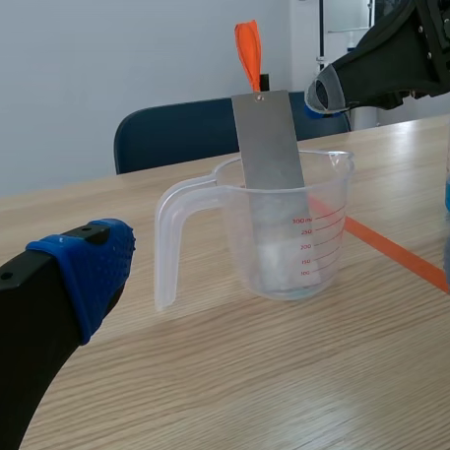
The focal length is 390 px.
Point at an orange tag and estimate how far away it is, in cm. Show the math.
Location: (247, 36)
Edge pixels: (246, 22), (253, 91)
Span in the image = √((253 - 246)² + (91 - 22)²) = 69 px
Actual span ≈ 5.1 cm
Distance = focal length × actual span / span in the image = 390 × 5.1 / 69 = 28.8 cm
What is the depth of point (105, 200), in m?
0.50
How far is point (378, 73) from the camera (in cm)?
24.2
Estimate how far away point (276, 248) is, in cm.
23.7
